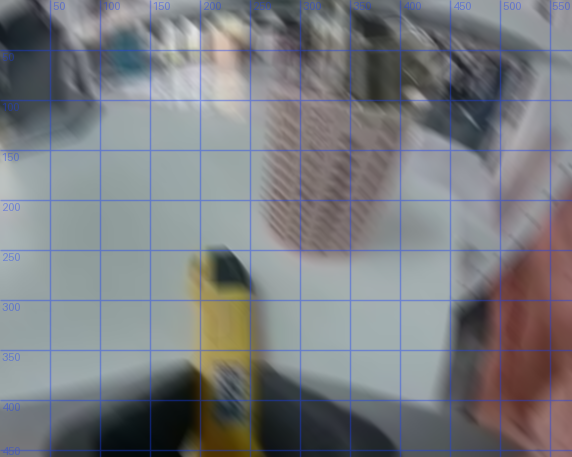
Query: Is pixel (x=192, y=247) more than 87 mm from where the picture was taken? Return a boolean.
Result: True
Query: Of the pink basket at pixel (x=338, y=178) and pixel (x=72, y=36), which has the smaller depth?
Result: The pink basket at pixel (x=338, y=178).
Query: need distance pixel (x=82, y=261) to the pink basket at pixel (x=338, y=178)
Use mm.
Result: Around 202 mm.
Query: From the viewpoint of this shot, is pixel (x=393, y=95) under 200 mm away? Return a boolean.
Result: True
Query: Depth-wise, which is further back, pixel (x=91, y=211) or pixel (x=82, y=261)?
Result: Pixel (x=91, y=211).
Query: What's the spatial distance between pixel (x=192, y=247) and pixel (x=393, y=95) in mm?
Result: Around 168 mm.
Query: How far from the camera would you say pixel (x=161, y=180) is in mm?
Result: Around 249 mm.
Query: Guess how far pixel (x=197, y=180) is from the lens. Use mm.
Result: Around 254 mm.
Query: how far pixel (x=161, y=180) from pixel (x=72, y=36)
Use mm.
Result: Around 4826 mm.
